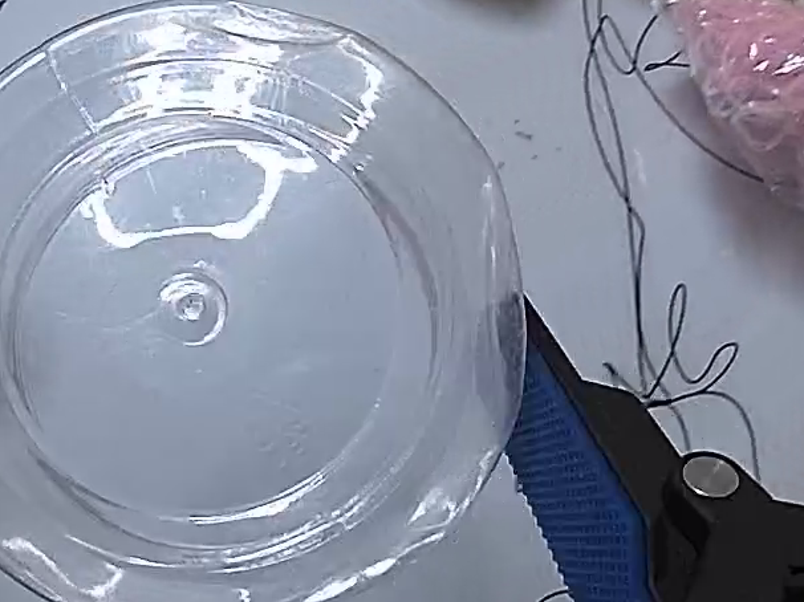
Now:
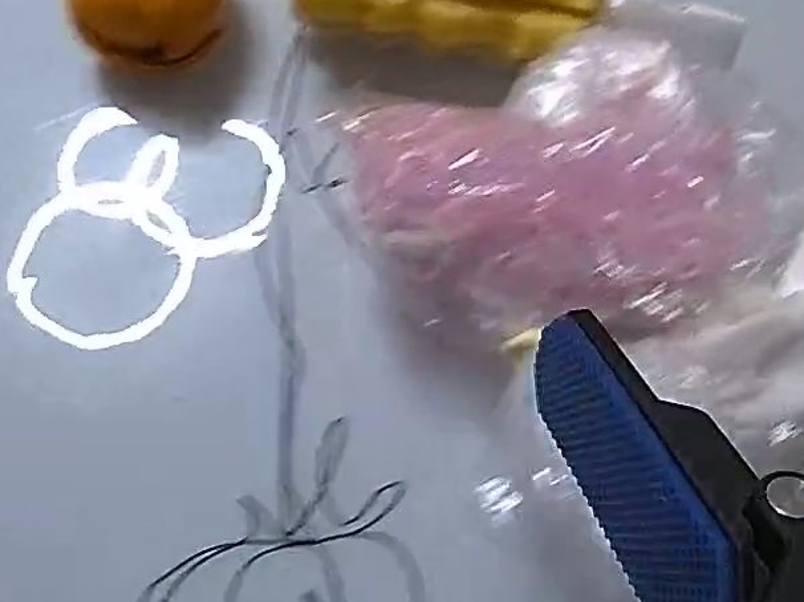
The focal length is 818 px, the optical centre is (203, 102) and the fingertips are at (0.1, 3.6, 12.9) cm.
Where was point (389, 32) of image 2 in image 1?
out of view
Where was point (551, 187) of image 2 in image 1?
out of view
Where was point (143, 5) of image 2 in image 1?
out of view
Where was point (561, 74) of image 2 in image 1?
out of view
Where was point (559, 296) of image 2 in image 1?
out of view
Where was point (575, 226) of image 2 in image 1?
out of view
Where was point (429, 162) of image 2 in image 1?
[776, 41]
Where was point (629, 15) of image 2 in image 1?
out of view
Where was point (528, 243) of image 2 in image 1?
out of view
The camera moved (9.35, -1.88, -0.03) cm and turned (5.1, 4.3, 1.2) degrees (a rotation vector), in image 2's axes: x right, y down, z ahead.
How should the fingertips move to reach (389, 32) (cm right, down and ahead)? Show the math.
In image 1: out of view, so can't triangulate
Estimated depth ≈ 26.9 cm
Right of the camera = (x - centre x) · depth / focal length = (389 - 203) · 26.9 / 818 = 6.1 cm
Down from the camera = (y - centre y) · depth / focal length = (32 - 102) · 26.9 / 818 = -2.3 cm
Offset = (right, down, depth) - fingertips = (6.1, -2.3, 26.9) - (0.1, 3.6, 12.9) = (6.0, -5.9, 14.0) cm
Is that point where the fingertips would close? no
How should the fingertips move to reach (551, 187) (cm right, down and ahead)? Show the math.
In image 1: out of view, so can't triangulate
Estimated depth ≈ 19.1 cm
Right of the camera ≈ 8.7 cm
Down from the camera ≈ 2.1 cm
Offset = (right, down, depth) - fingertips = (8.7, 2.1, 19.1) - (0.1, 3.6, 12.9) = (8.6, -1.5, 6.2) cm
Is that point where the fingertips would close? no
